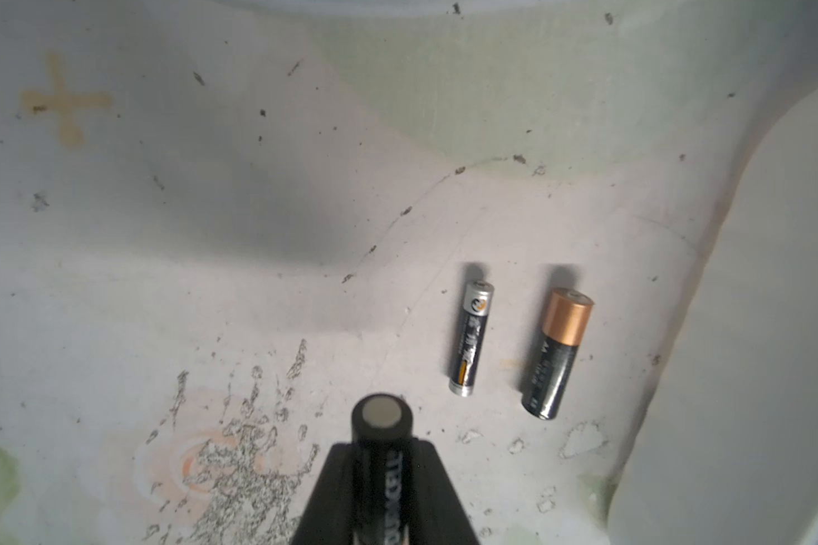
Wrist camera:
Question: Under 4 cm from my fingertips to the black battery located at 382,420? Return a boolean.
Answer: True

